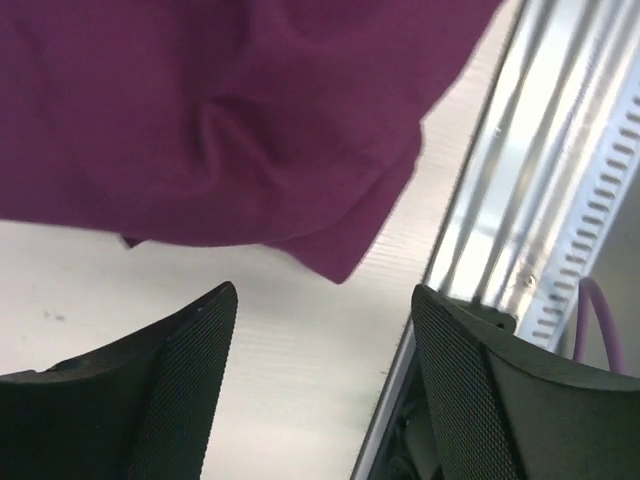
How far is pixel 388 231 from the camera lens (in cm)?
27.4

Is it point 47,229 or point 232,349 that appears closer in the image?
point 47,229

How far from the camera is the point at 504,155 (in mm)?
272

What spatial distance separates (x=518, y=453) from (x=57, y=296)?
0.903ft

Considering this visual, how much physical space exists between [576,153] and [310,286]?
214 millimetres

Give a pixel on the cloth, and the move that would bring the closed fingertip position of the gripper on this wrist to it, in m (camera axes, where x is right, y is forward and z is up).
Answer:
[221, 120], offset (-0.054, 0.053, 0.084)

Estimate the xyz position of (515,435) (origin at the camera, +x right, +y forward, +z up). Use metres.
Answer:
(0.034, 0.070, -0.035)

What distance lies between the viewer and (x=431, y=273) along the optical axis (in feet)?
0.94

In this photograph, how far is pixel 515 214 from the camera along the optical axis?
285 mm

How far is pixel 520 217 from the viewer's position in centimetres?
28.6

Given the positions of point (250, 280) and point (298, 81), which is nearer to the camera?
point (298, 81)

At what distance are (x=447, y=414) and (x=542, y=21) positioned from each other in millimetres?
263

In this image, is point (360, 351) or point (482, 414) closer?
point (482, 414)

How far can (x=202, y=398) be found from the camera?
111 mm

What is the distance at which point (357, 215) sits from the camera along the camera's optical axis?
244mm

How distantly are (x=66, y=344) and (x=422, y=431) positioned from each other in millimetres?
253

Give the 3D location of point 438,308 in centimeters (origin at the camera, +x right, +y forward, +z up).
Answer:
(3.4, 12.0, -2.0)

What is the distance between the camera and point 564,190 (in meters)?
0.28
